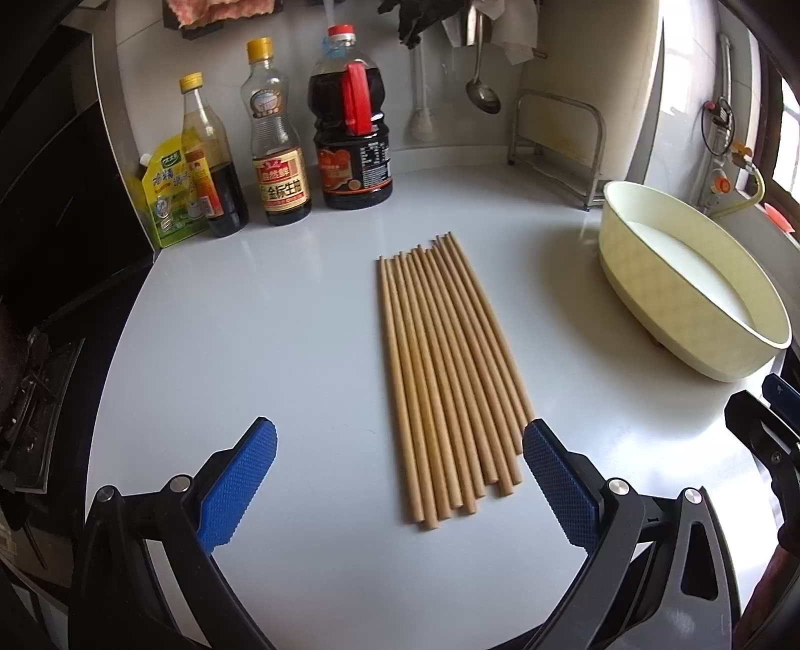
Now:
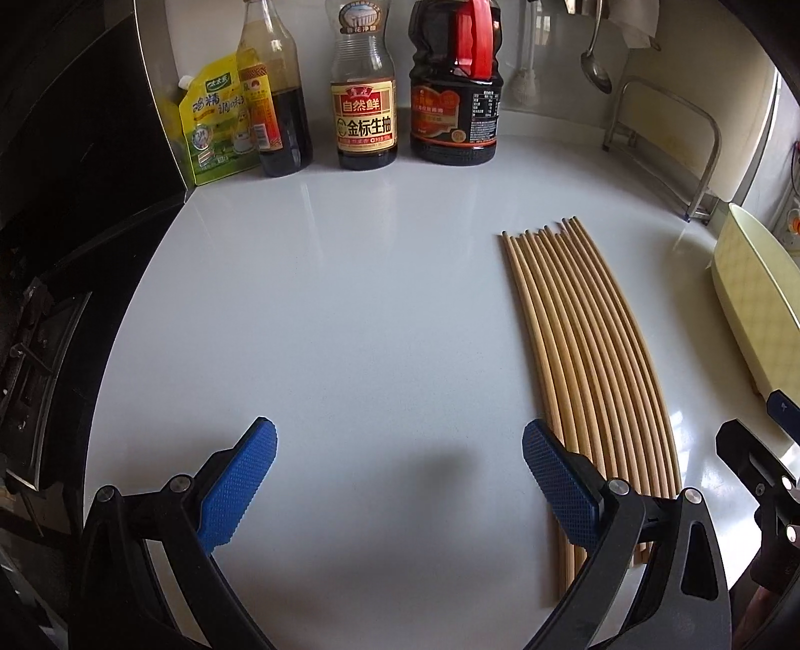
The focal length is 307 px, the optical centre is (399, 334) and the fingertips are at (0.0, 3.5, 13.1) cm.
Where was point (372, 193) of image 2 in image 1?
[297, 241]
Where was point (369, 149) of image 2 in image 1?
[286, 207]
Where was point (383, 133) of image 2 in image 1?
[296, 193]
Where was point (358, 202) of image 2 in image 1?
[287, 250]
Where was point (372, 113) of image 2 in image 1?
[284, 179]
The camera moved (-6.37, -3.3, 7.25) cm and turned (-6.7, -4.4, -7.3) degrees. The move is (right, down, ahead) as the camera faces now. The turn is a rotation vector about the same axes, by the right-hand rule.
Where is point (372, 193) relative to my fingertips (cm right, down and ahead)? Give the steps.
Same point in image 1: (297, 241)
Lens distortion: too large to triangulate
Estimated depth ≈ 25.7 cm
Right of the camera ≈ -2.5 cm
Down from the camera ≈ -12.8 cm
From the fingertips = (right, down, depth) − fingertips = (-2.5, -12.8, 25.7) − (0.0, 3.5, 13.1) = (-2.5, -16.3, 12.6) cm
Between the fingers? no
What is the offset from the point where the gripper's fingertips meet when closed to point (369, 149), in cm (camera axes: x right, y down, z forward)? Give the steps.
Same point in image 1: (286, 207)
Lens distortion: too large to triangulate
Estimated depth ≈ 26.6 cm
Right of the camera ≈ -3.1 cm
Down from the camera ≈ -18.6 cm
From the fingertips = (right, down, depth) − fingertips = (-3.1, -18.6, 26.6) − (0.0, 3.5, 13.1) = (-3.1, -22.1, 13.5) cm
Between the fingers? no
